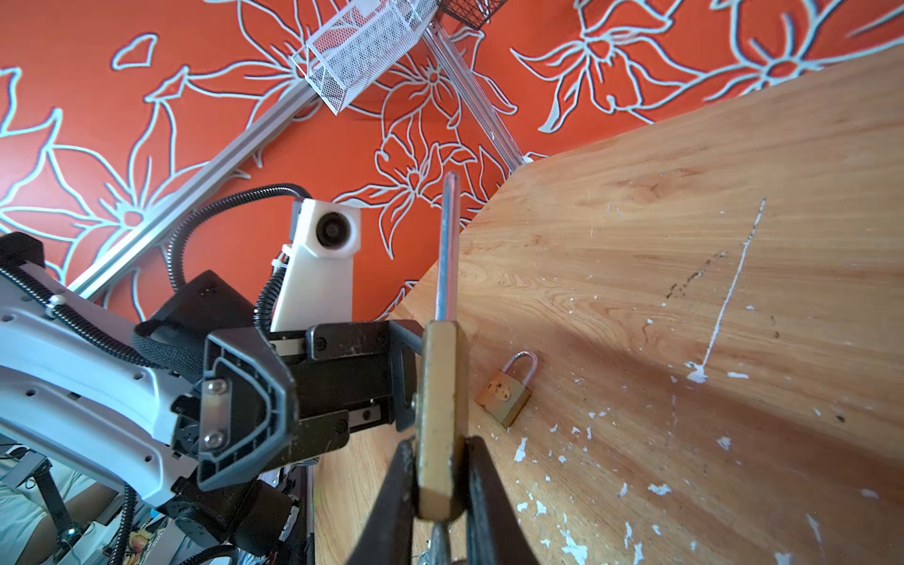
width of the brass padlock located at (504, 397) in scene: 4 cm
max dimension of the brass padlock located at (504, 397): 7 cm
